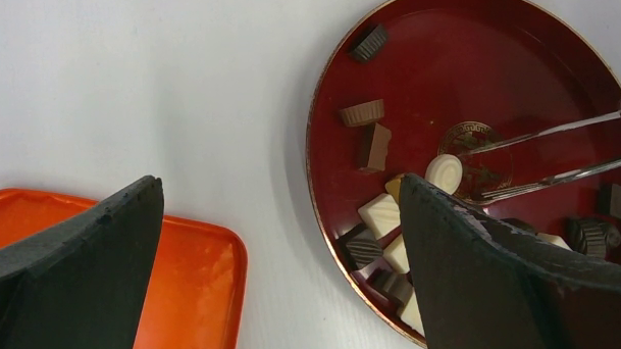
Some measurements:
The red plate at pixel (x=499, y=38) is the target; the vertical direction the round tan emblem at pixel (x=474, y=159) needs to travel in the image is up.
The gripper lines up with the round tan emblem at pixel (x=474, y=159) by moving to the right.
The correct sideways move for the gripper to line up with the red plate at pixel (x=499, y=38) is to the right.
